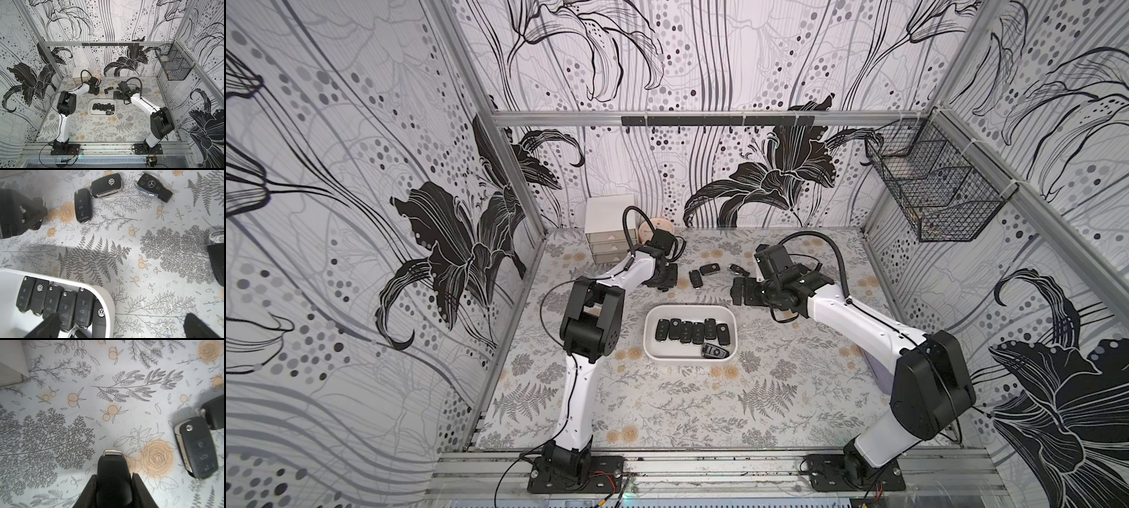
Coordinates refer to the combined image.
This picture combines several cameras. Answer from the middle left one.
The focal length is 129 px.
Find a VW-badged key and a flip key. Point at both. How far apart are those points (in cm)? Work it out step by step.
VW-badged key: pixel (106, 184), depth ≈ 25.5 cm
Flip key: pixel (82, 205), depth ≈ 26.1 cm
Offset in the image plane ≈ 6.2 cm
Depth offset = 26.1 - 25.5 = 0.6 cm
Distance = √(offset in the image plane² + depth offset²) = √(6.2² + 0.6²) = 6.2 cm
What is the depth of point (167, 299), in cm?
21.4
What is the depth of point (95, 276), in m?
0.25
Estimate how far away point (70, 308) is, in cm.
23.2
